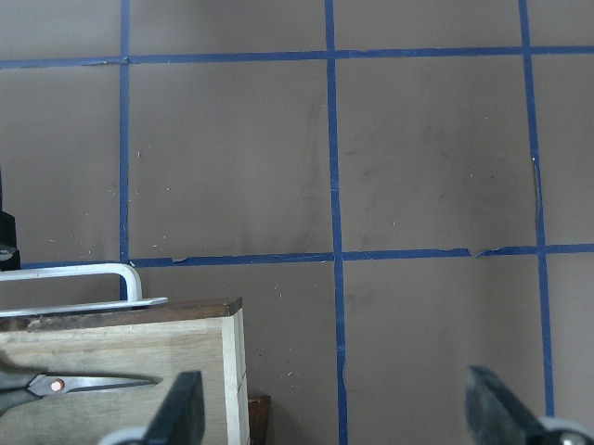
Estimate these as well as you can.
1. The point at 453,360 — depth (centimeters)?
49
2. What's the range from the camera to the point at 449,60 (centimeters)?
51
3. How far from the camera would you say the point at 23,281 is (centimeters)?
49
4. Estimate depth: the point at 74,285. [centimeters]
49
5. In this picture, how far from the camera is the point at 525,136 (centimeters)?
51
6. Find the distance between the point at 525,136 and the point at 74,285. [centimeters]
55
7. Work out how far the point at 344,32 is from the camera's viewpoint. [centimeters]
51
